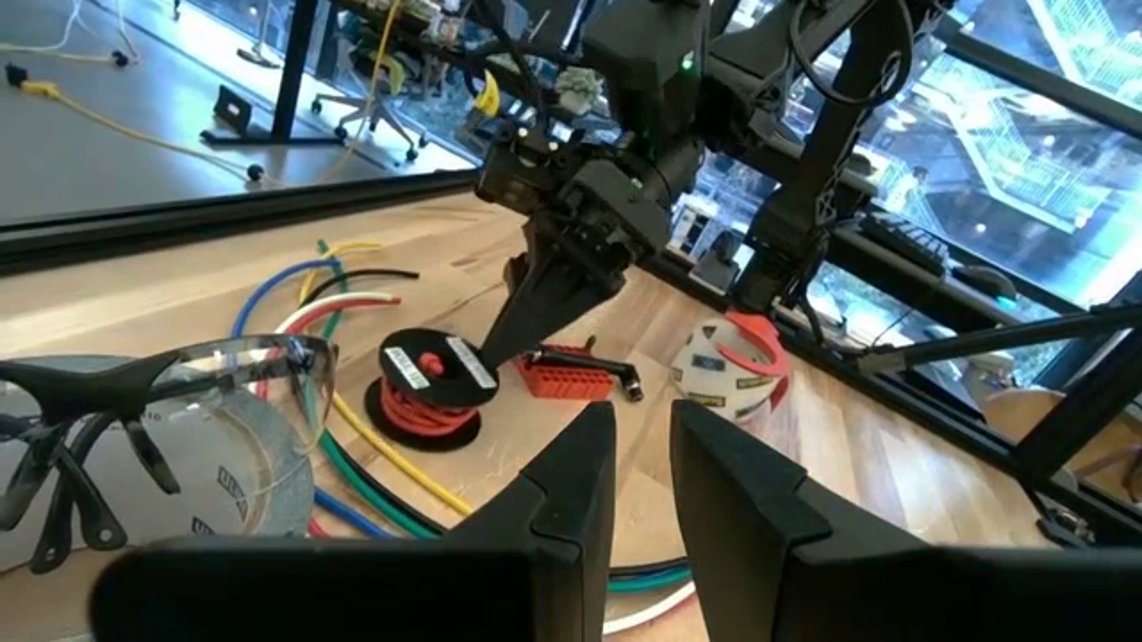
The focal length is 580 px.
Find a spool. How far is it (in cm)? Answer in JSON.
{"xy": [438, 382], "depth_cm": 29.8}
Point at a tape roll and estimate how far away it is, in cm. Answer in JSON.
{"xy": [732, 362], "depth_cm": 45.4}
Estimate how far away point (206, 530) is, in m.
0.140
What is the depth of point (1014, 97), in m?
2.858
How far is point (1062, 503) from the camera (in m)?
0.641
